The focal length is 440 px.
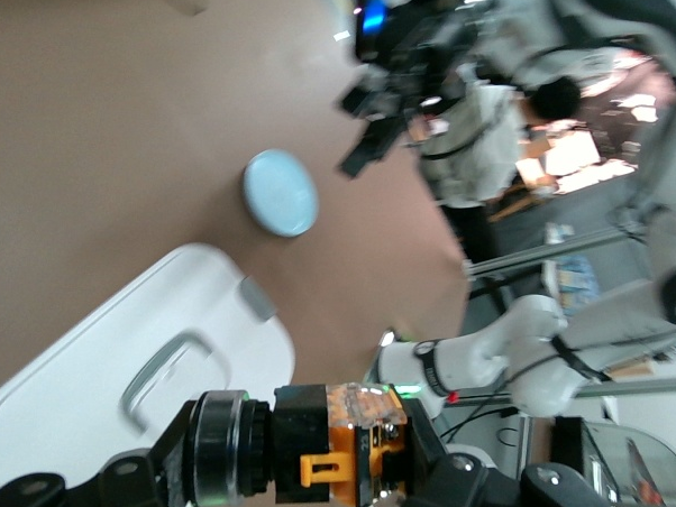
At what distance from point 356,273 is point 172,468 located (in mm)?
975

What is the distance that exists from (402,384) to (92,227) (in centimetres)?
74.3

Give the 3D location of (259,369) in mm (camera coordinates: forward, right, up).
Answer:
(581, -105, -156)

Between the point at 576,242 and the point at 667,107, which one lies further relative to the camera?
the point at 576,242

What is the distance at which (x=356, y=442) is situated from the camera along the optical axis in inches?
4.83

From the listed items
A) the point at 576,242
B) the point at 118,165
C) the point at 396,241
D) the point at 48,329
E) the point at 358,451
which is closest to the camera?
the point at 358,451

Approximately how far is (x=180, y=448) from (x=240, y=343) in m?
0.45

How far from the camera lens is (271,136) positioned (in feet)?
3.21

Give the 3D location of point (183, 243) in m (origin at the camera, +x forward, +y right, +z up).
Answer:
(0.725, -0.259, 0.016)

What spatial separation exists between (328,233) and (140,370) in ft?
2.10

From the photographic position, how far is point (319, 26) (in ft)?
4.24

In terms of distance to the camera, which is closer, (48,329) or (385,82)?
(385,82)

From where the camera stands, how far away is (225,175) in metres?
0.84

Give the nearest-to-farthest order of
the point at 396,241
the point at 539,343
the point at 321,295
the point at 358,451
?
the point at 358,451, the point at 539,343, the point at 321,295, the point at 396,241

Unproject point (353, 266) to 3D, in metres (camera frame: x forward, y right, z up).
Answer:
(1.086, 0.037, -0.032)

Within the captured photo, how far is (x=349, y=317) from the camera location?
1019mm

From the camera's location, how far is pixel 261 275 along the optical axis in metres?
0.84

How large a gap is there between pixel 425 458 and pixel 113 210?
0.65 metres

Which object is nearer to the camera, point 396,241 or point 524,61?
point 524,61

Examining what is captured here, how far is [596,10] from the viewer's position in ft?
1.33

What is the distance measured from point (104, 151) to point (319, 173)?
1.722 ft

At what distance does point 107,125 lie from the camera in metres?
0.68

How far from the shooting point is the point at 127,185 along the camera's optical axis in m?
0.68
